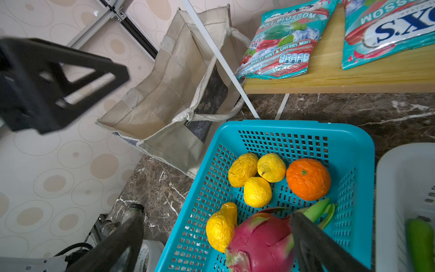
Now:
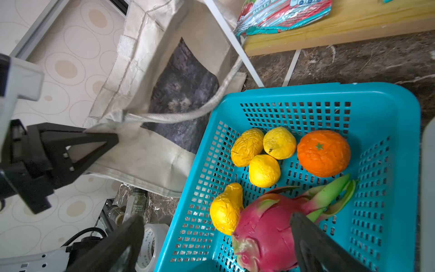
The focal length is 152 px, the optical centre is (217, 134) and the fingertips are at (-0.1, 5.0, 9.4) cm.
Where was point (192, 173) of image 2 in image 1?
[192, 190]
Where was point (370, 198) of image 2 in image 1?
[344, 219]
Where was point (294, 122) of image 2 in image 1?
[284, 149]
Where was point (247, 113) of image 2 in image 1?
[244, 139]
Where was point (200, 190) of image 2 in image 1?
[198, 207]
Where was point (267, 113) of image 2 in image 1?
[261, 140]
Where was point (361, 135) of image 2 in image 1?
[338, 165]
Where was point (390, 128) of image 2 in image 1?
[355, 160]
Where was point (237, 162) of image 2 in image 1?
[233, 182]
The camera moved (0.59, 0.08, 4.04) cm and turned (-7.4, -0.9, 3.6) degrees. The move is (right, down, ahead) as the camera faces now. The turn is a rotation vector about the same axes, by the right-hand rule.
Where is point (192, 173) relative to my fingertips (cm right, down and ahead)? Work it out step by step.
In image 1: (192, 190)
Lens distortion: small
With the camera's turn undone = (192, 190) rotated by (7.4, 0.9, -3.6) degrees = (198, 170)
Disparity in x = 198 − 192 = 6 px, too small to triangulate
Depth ≈ 28.1 cm
Right of the camera ≈ -4.6 cm
Down from the camera ≈ 6.8 cm
From the fingertips = (right, down, depth) − fingertips = (-4.6, 6.8, 28.1) − (-0.1, 5.0, 9.4) = (-4.5, 1.8, 18.7) cm
Is that point where the fingertips would close? no
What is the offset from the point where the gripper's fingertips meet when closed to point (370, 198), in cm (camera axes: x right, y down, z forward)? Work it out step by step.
In image 1: (344, 219)
Lens distortion: small
With the camera's turn undone = (344, 219) rotated by (7.4, 0.9, -3.6) degrees = (345, 188)
Disparity in x = 345 − 370 = -25 px
Pixels from centre = 345 − 217 = 128 px
Depth = (focal length × move right − pixels from centre × move ahead) / disparity = (152 × 0.59 − 128 × 4.04) / (-25) = (89.68 − 517.12) / (-25) = -427.44 / (-25) = 17.1 cm
Right of the camera ≈ 17.3 cm
Down from the camera ≈ 6.7 cm
From the fingertips = (right, down, depth) − fingertips = (17.3, 6.7, 17.1) − (-0.1, 5.0, 9.4) = (17.4, 1.7, 7.7) cm
Is that point where the fingertips would close? no
